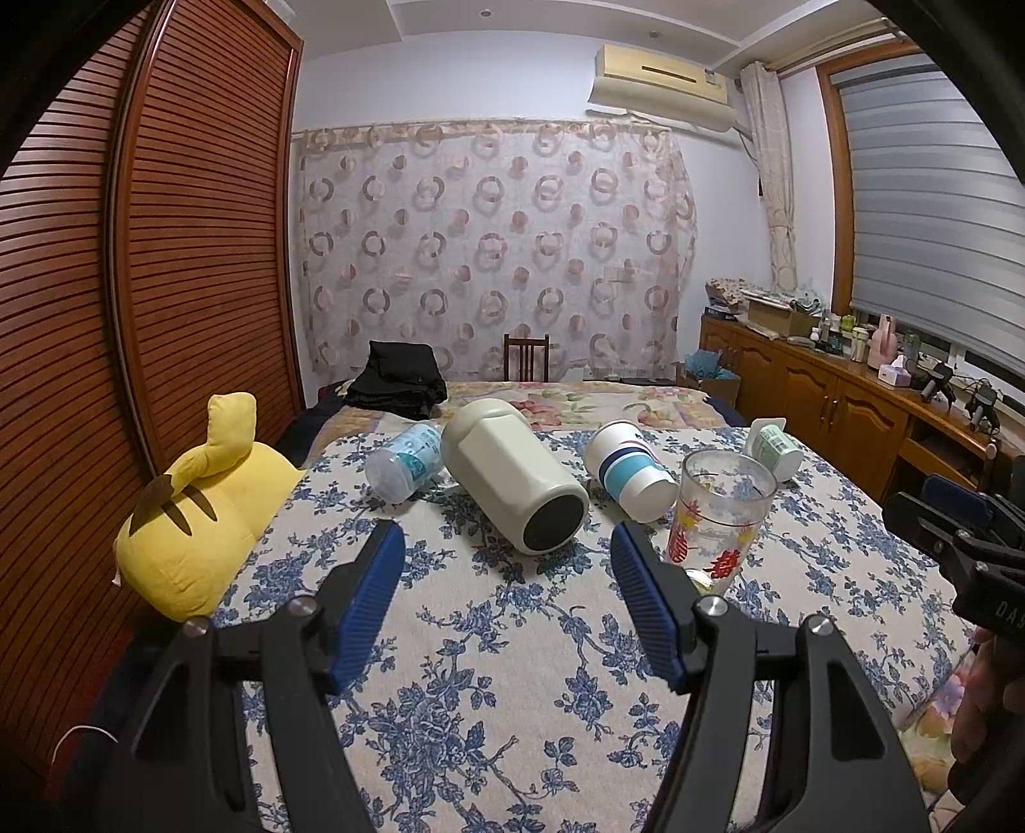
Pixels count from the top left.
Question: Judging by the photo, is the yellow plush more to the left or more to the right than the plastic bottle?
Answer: left

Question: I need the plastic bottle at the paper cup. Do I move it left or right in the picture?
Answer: right

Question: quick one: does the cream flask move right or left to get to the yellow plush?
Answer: left

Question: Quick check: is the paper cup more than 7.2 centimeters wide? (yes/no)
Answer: no

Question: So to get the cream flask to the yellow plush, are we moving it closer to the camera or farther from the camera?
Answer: farther

